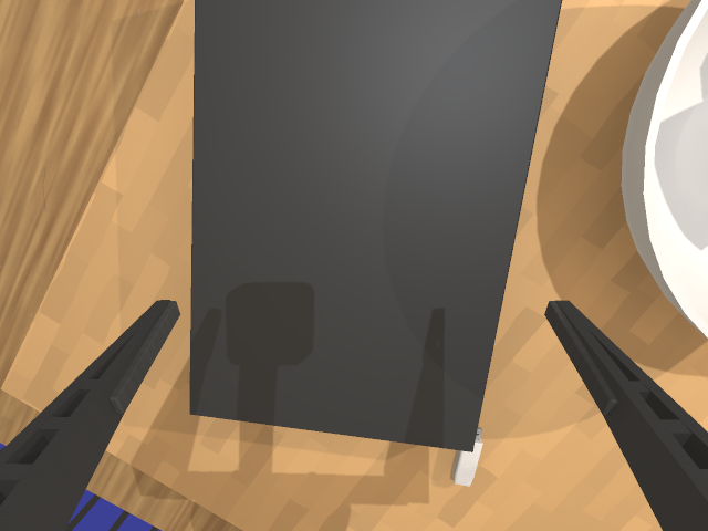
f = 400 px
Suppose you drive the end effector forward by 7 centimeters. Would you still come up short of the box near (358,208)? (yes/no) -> Yes.
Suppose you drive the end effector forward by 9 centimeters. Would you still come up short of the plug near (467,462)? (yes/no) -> No.
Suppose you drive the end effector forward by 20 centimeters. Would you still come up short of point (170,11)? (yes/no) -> No.
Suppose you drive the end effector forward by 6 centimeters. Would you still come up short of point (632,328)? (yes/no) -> Yes.
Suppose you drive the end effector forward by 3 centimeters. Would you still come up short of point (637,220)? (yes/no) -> Yes.
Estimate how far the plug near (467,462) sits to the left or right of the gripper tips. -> Maybe 6.3 centimeters right.
